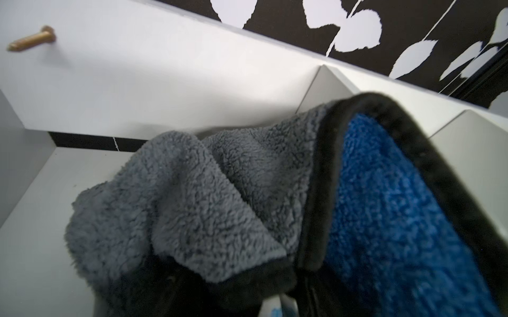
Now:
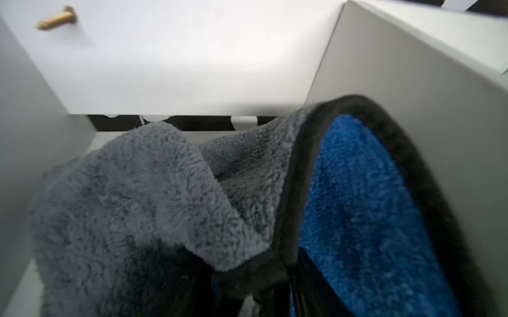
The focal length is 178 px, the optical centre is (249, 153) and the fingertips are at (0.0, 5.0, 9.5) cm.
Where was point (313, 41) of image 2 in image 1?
[293, 91]
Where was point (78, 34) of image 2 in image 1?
[56, 55]
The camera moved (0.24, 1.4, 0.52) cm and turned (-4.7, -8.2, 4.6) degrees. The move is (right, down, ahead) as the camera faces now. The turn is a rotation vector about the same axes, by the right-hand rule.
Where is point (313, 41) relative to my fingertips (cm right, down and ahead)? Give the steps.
In image 1: (293, 91)
Lens distortion: small, but non-square pixels can throw off triangulation
Depth ≈ 11.4 cm
Right of the camera ≈ 4.1 cm
Down from the camera ≈ -6.8 cm
Offset = (right, down, depth) − fingertips = (4.1, -6.8, 11.4) − (0.0, 5.0, 9.5) = (4.1, -11.8, 1.9) cm
Would closing now pinch that exact spot? no
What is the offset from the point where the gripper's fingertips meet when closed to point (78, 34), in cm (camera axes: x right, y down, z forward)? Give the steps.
In image 1: (56, 55)
Lens distortion: small
Without the rotation = (56, 55) rotated by (4.7, 8.2, -4.6) degrees = (91, 64)
Disparity in y = 64 − 34 = 30 px
Pixels from centre = 64 − 153 = -89 px
Depth = (focal length × move down − pixels from centre × move ahead) ÷ disparity = (178 × 1.4 − (-89) × 0.52) ÷ 30 = (249.2 − (-46.28)) ÷ 30 = 295.48 ÷ 30 = 9.8 cm
Right of the camera ≈ -9.4 cm
Down from the camera ≈ -6.2 cm
Offset = (right, down, depth) − fingertips = (-9.4, -6.2, 9.8) − (0.0, 5.0, 9.5) = (-9.4, -11.2, 0.3) cm
Would closing now pinch that exact spot? no
